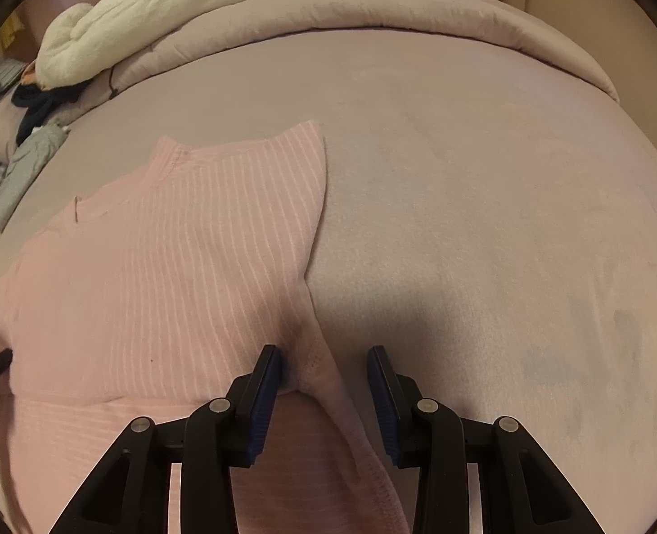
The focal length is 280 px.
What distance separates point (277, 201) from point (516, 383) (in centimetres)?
14.1

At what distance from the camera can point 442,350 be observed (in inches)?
3.92

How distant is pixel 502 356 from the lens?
0.311ft

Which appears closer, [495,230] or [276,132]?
[495,230]

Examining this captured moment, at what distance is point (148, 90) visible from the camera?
0.287m

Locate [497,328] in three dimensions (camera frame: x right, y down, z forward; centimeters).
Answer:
(7.3, 2.5, 10.1)

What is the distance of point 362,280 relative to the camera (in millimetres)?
116

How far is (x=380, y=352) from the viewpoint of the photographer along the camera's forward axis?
9.7 centimetres

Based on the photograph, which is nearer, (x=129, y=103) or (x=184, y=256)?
(x=184, y=256)

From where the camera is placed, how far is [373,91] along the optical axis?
195 mm

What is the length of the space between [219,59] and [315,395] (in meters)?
0.425

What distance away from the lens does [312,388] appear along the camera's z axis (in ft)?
0.323

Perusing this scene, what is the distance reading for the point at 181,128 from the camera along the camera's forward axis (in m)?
0.199

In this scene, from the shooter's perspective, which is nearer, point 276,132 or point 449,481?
point 449,481

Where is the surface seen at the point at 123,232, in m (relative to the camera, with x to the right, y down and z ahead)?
(-0.129, -0.024, 0.140)

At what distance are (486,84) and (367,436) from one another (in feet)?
1.035

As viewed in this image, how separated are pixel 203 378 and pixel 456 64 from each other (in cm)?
36.5

